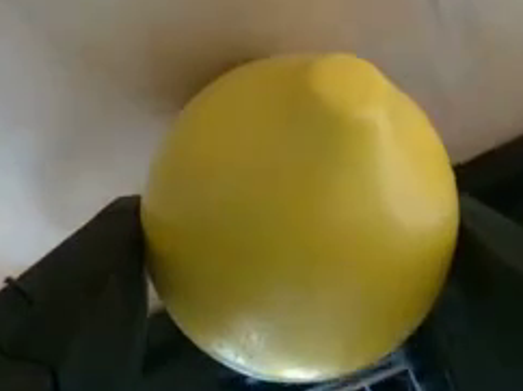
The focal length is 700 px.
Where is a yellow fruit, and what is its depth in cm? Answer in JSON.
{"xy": [301, 197], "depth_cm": 8.3}
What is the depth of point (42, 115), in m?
0.106
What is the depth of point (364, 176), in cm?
8.2
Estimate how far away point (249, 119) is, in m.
0.087
